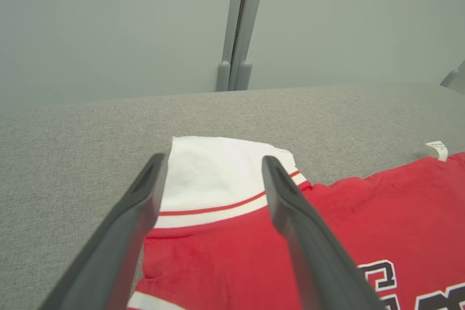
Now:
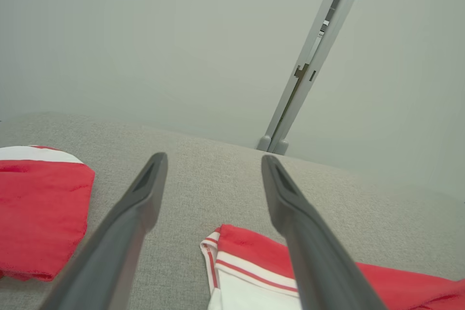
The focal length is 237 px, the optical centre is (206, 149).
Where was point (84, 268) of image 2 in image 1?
on the gripper
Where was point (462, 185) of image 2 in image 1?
[441, 64]
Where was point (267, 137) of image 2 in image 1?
[225, 62]
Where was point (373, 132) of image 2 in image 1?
[345, 26]
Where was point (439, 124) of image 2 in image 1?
[417, 0]
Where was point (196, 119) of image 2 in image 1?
[133, 64]
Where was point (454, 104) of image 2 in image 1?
out of view
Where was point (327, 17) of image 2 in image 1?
out of view
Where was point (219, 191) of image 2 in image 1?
hidden
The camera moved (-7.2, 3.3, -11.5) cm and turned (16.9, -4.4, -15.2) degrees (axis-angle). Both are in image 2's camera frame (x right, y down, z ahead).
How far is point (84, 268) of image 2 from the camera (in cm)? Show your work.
In image 1: it moves with the camera, so can't triangulate
Depth by eye ≈ 5.8 cm
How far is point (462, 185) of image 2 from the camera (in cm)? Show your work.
In image 1: (441, 64)
Lens distortion: too large to triangulate
Depth by eye ≈ 99.8 cm
